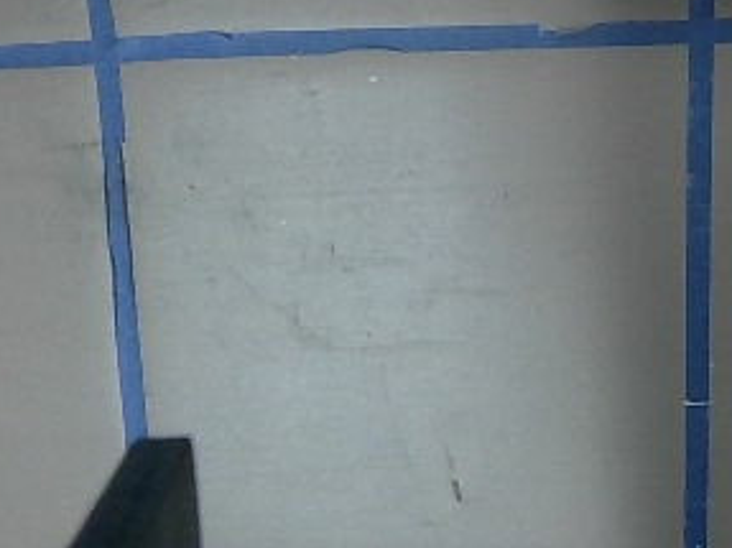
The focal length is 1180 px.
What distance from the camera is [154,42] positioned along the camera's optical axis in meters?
0.475

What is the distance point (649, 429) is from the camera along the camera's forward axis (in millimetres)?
482

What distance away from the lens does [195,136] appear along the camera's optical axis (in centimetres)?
47.9

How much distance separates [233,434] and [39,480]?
0.274ft

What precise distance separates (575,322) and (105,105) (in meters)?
0.209

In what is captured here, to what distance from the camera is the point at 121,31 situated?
47.6cm

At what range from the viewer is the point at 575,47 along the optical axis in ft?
1.508

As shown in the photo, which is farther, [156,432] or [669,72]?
[156,432]

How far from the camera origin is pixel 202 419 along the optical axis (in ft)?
1.637

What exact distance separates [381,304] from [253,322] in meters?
0.053

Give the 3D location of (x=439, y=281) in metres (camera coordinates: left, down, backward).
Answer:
(-0.030, 0.003, -0.481)

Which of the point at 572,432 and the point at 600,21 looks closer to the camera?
the point at 600,21

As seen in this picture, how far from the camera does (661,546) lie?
0.491 m

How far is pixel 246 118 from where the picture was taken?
476 mm

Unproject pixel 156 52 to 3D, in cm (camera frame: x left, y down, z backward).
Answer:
(8.3, -8.9, -47.6)

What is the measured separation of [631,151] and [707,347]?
8.6cm

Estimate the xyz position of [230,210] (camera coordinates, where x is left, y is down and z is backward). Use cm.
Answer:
(5.4, -2.6, -48.3)

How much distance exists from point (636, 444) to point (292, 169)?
18.1 cm

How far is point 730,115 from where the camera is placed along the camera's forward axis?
1.500 feet

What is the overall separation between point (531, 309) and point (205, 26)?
174 mm
